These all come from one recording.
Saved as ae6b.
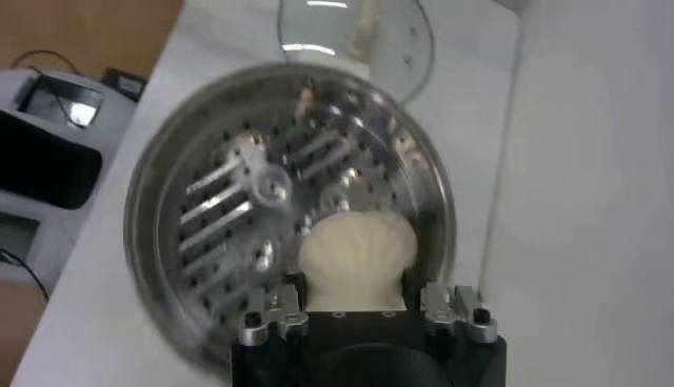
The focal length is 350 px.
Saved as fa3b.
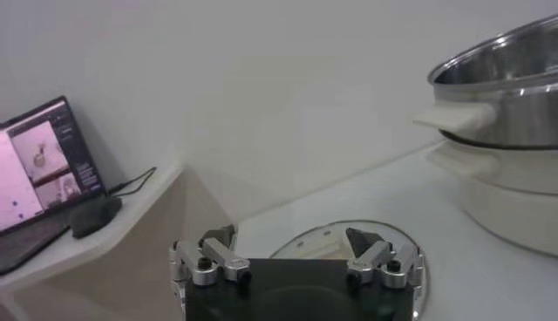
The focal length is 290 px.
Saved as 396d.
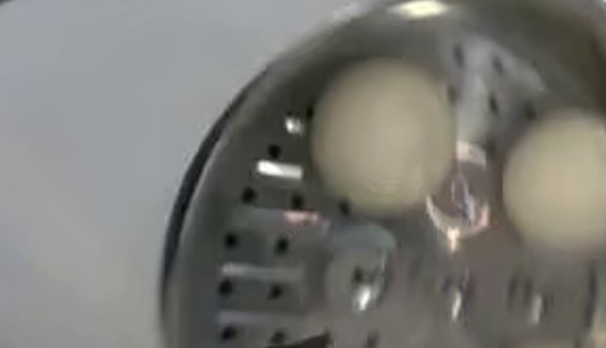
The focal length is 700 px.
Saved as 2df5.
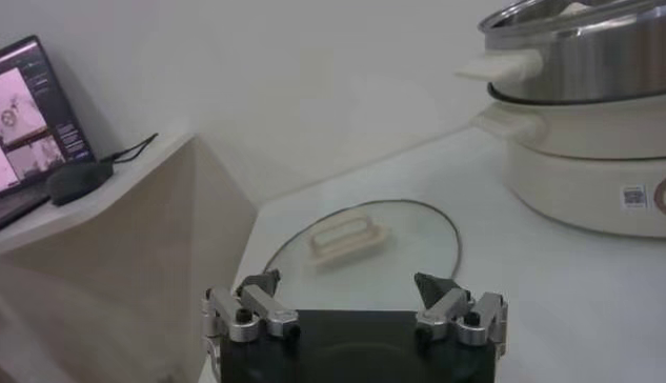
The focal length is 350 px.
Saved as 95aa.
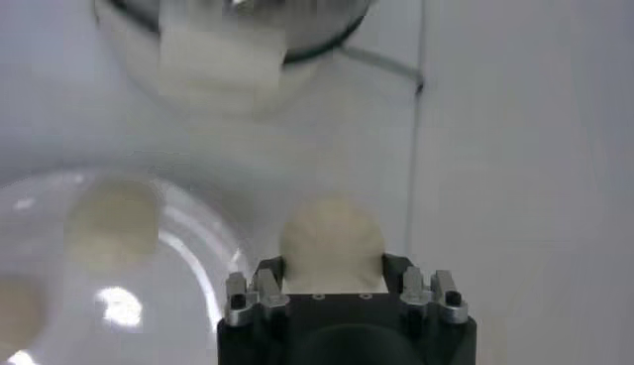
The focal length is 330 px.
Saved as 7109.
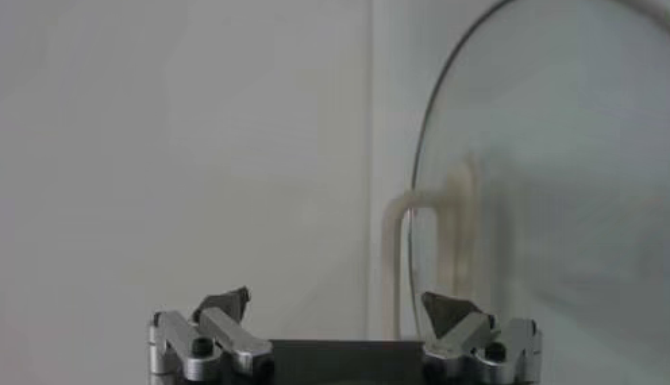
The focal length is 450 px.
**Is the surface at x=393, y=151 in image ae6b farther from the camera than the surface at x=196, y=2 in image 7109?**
Nope.

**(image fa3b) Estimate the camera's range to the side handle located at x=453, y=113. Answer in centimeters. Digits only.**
30.7

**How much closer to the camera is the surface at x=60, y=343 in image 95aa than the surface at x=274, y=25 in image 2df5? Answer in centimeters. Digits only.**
32.3

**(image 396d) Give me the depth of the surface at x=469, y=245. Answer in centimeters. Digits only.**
37.3

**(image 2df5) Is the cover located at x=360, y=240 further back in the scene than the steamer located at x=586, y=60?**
Yep.

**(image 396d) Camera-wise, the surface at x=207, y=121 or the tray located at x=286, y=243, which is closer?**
tray located at x=286, y=243

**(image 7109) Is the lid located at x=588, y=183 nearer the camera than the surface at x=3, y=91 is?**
Yep.

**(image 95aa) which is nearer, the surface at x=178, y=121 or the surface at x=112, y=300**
surface at x=112, y=300

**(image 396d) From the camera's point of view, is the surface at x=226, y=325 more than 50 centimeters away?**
Nope.

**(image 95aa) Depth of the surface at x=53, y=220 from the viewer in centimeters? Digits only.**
30.7

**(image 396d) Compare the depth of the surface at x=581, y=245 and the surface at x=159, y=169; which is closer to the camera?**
surface at x=581, y=245

